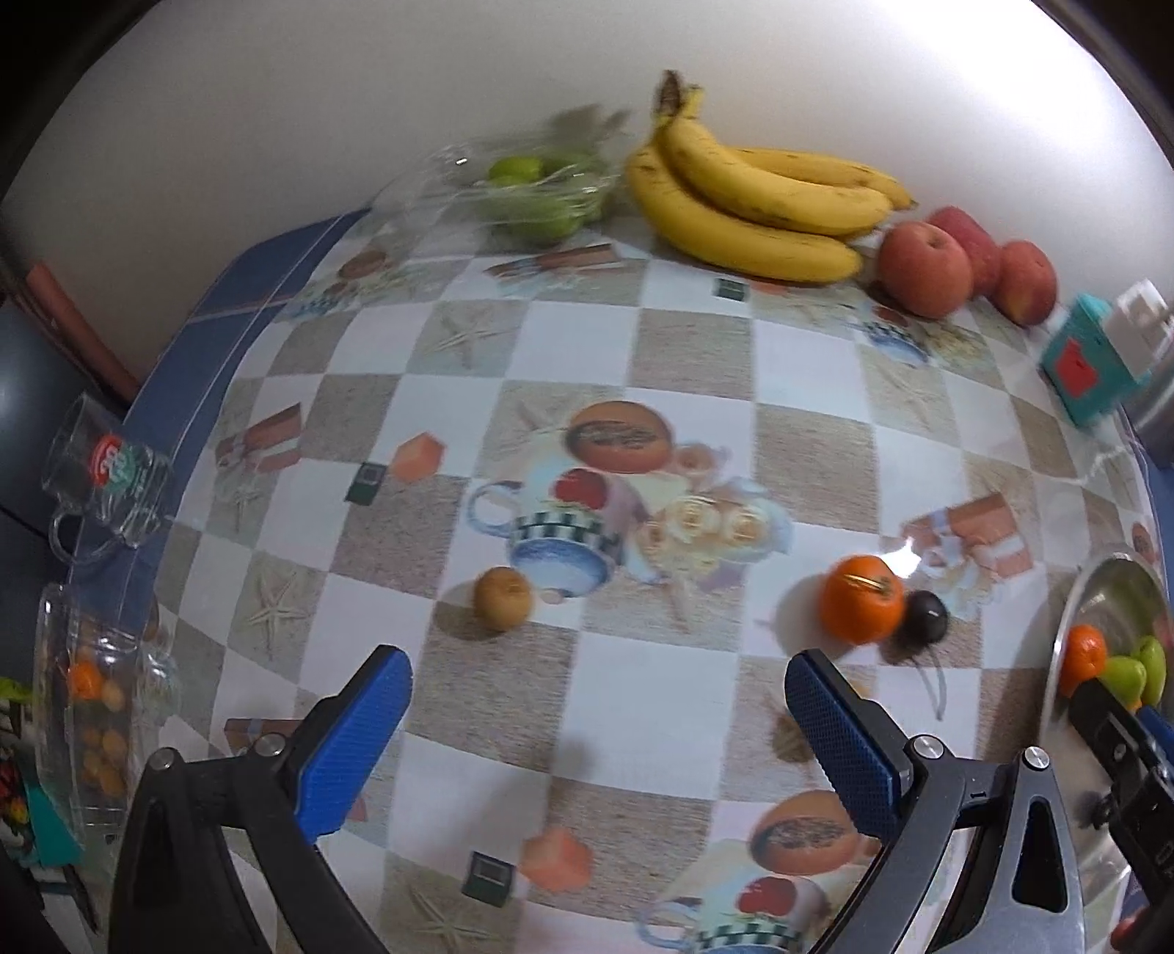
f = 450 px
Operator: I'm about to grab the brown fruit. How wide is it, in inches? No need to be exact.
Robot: From the image, the width of the brown fruit is estimated at 1 inch.
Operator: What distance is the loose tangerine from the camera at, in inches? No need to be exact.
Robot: The distance between the lens and the loose tangerine is 6 inches.
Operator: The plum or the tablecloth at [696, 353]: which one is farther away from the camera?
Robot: Between the tablecloth and the plum, the one that lies farther from the camera is the tablecloth.
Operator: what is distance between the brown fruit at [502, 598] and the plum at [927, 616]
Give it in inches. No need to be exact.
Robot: As the crow flies, the brown fruit to the plum is 7 inches.
